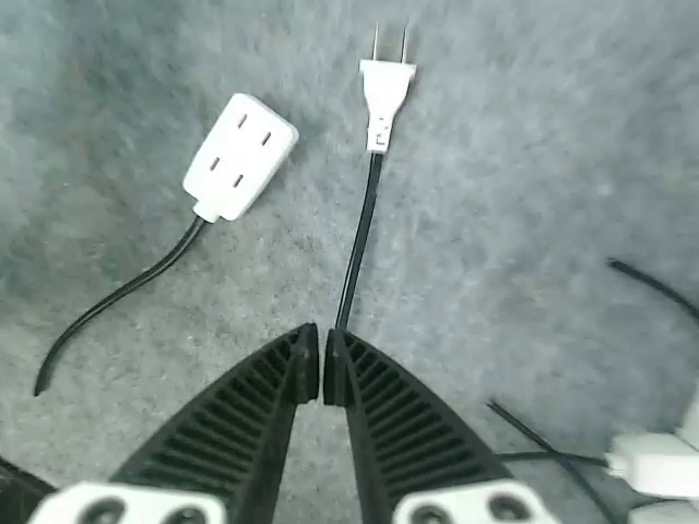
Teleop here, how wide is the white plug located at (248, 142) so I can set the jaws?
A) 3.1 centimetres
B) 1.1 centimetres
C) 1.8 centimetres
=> A
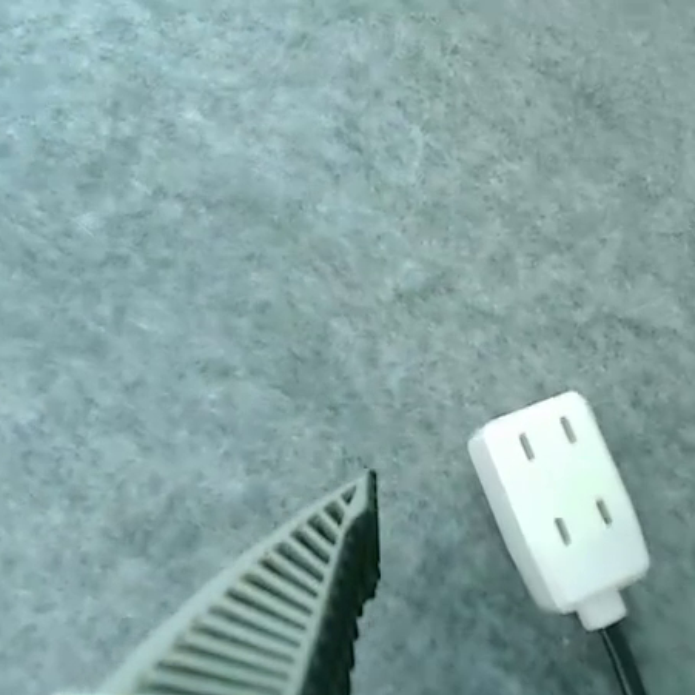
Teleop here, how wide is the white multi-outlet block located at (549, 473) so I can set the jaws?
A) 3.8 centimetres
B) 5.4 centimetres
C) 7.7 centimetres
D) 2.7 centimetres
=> D
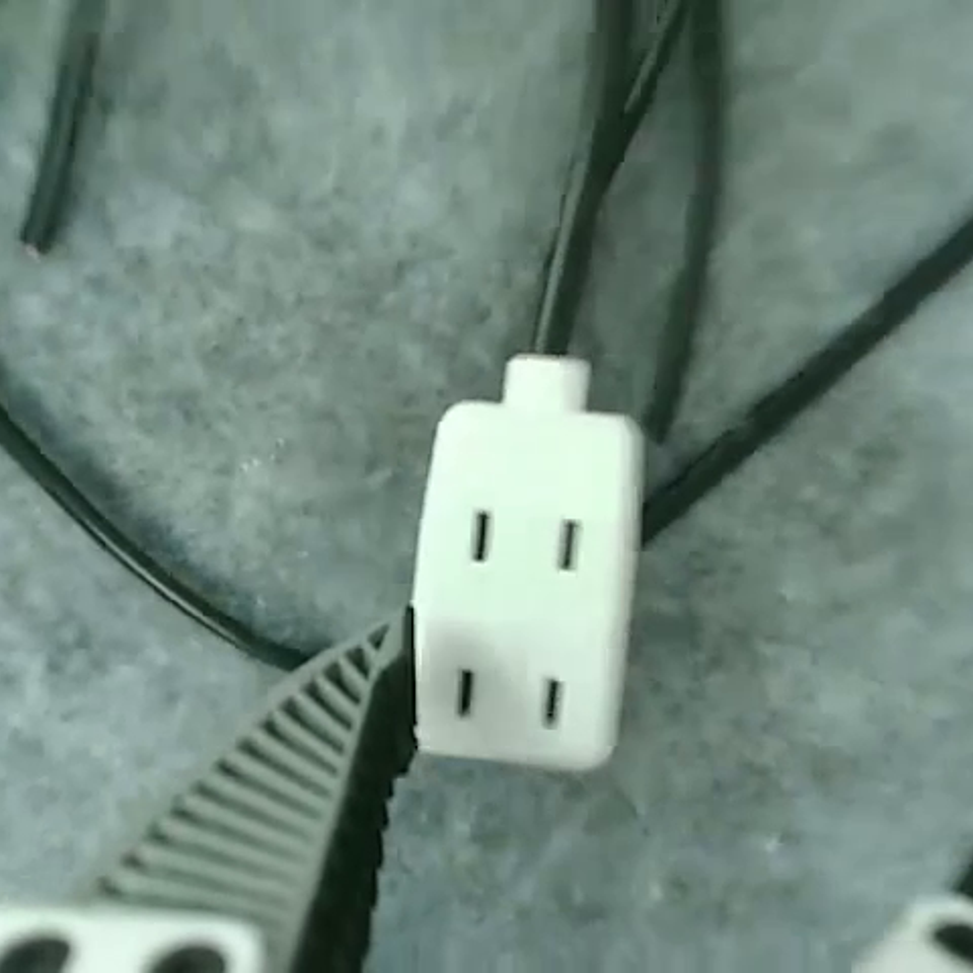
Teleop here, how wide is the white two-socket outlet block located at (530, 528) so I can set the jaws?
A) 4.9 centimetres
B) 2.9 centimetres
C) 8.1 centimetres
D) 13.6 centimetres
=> B
